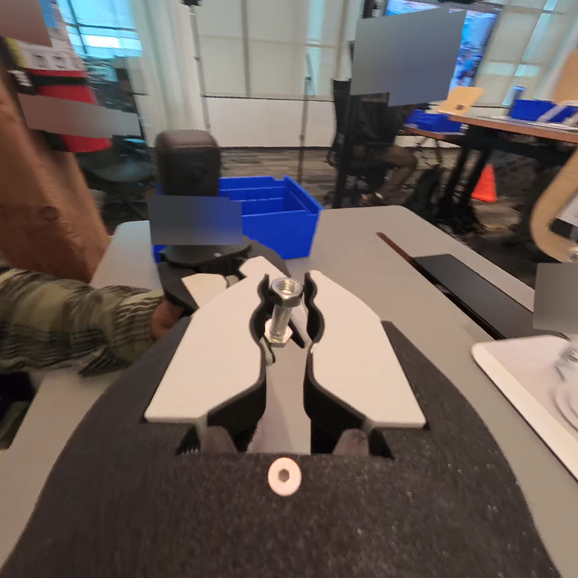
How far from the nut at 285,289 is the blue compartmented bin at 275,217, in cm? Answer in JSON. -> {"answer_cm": 33.1}
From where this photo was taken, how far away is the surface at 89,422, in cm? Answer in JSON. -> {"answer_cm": 6.0}
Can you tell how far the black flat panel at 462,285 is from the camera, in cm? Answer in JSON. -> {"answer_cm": 48.6}
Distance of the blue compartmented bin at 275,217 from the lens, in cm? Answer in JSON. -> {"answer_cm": 44.7}
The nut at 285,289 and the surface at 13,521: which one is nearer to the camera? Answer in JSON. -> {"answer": "nut at 285,289"}
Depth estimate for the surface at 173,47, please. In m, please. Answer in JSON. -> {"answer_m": 3.528}
